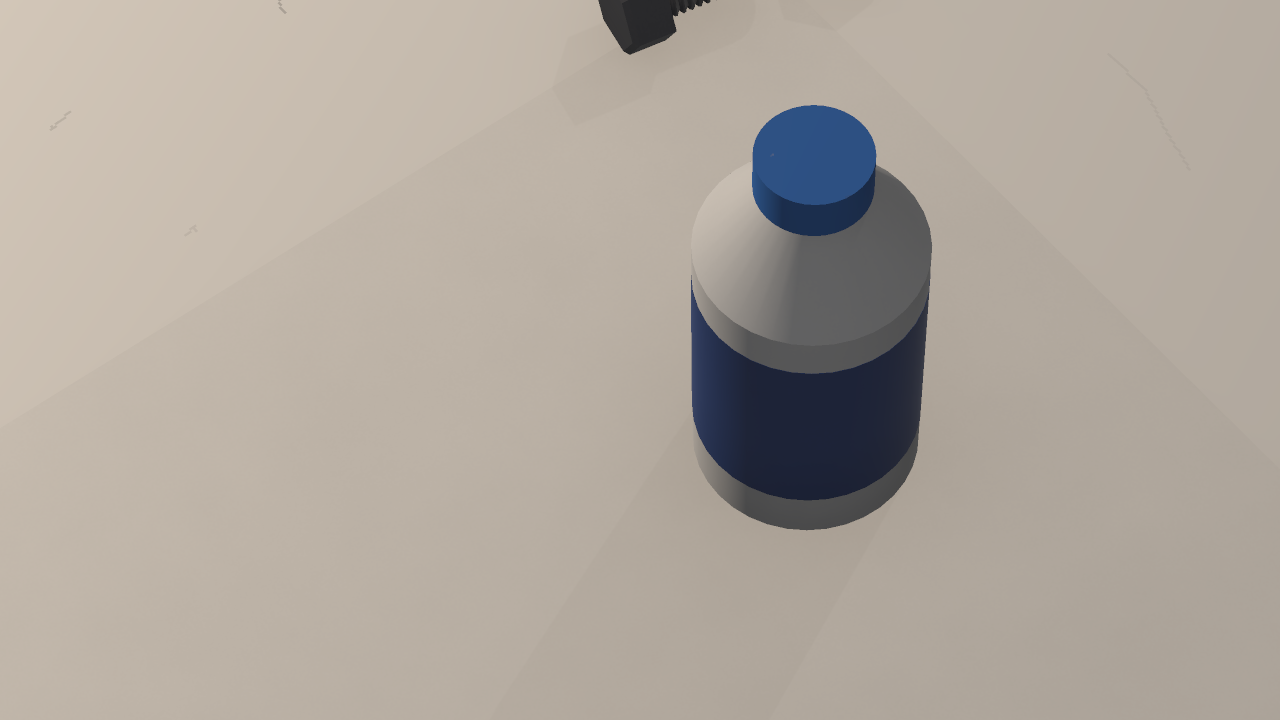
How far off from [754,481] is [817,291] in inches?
3.21

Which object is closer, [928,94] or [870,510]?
[870,510]

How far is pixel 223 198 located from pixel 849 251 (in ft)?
0.721

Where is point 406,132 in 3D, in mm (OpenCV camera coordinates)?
(-65, -64, 1216)

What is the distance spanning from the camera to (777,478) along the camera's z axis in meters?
1.122

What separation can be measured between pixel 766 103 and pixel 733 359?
15.1cm

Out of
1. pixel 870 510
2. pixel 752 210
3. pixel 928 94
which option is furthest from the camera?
pixel 928 94

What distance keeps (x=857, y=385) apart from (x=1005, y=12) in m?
0.188

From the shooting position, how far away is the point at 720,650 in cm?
112.2

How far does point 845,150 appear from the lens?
105.4cm

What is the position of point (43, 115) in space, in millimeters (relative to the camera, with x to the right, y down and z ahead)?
(-167, -69, 1221)

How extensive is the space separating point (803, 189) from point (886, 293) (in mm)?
39

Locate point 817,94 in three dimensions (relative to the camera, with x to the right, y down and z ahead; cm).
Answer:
(5.0, -7.4, 122.1)

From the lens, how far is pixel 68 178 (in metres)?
1.209

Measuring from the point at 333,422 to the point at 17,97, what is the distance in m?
0.144

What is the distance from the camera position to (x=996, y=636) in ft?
3.685

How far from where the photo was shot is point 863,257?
3.491 feet

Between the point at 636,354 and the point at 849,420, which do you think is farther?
the point at 636,354

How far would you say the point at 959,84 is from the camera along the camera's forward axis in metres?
1.222

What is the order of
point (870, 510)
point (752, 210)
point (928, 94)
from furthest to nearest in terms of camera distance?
point (928, 94), point (870, 510), point (752, 210)

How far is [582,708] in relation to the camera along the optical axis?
111.3 cm

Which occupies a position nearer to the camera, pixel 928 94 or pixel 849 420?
pixel 849 420

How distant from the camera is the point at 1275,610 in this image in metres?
1.126
